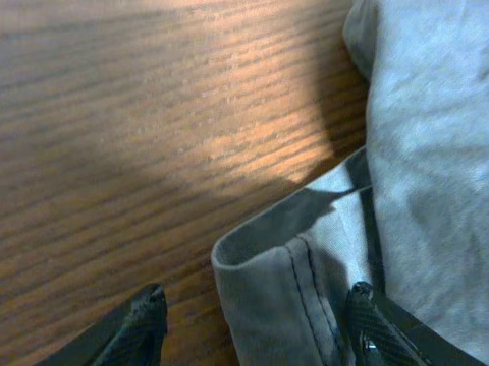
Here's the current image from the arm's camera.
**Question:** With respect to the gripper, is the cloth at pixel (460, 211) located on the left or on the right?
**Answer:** Right

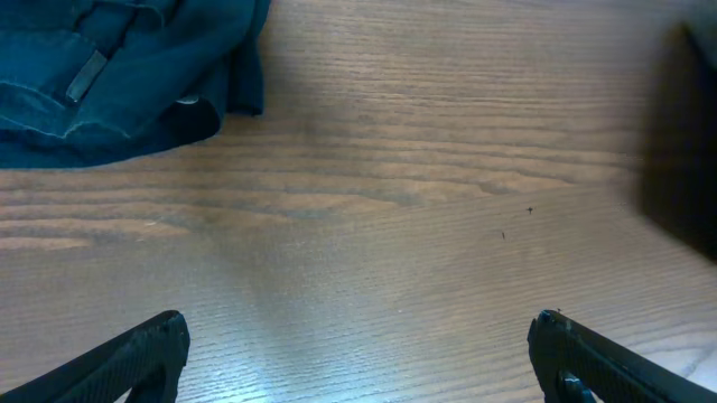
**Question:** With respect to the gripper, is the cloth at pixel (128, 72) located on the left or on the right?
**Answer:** Left

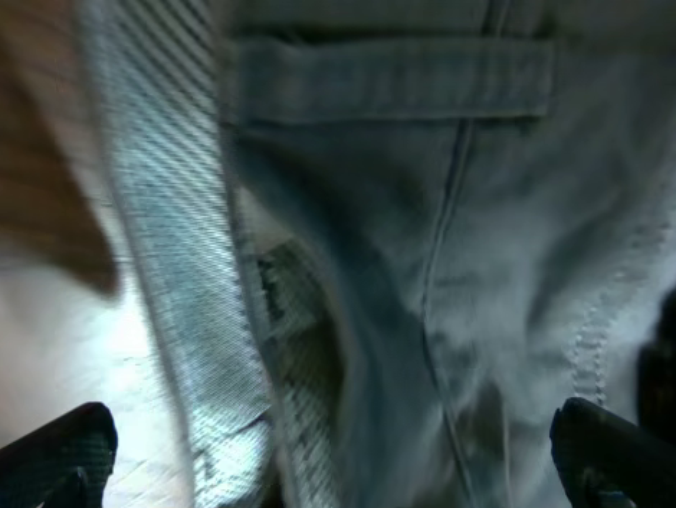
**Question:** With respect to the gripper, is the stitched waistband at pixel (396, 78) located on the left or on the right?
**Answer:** Right

